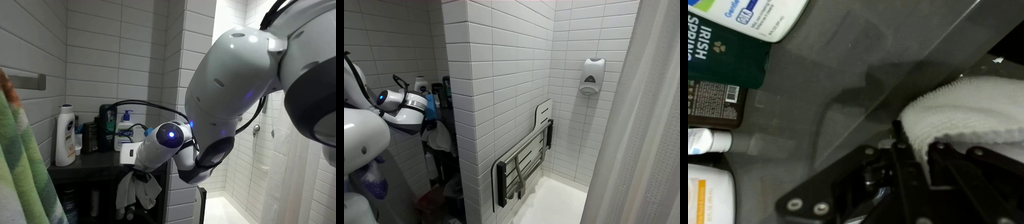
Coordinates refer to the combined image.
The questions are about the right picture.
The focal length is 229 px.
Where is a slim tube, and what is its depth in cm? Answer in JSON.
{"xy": [695, 142], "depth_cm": 29.0}
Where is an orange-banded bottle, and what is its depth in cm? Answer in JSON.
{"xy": [713, 197], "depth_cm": 26.0}
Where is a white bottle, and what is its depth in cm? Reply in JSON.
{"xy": [761, 22], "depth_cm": 23.3}
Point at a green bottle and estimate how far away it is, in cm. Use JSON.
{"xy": [723, 59], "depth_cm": 24.3}
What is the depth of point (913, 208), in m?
0.074
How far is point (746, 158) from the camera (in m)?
0.280
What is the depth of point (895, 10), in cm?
16.1
